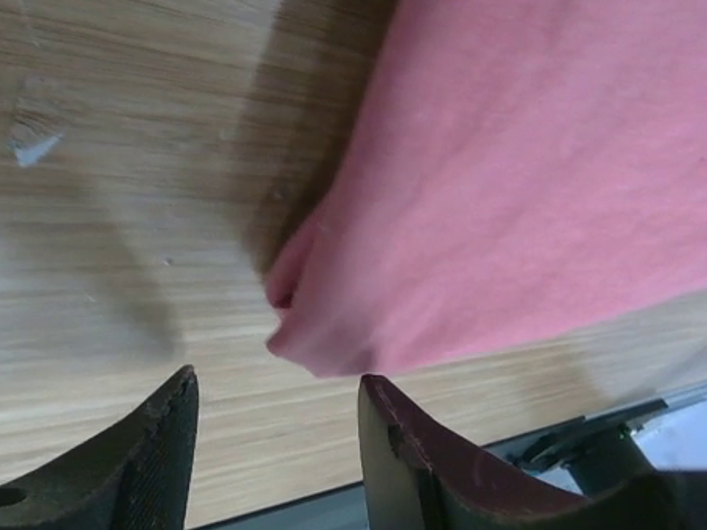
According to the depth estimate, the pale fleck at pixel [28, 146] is 8.5 cm from the camera.
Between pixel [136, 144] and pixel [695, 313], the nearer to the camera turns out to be pixel [136, 144].
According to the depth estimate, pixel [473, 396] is 30.5 cm from the camera.
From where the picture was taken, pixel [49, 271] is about 10.6 cm away.
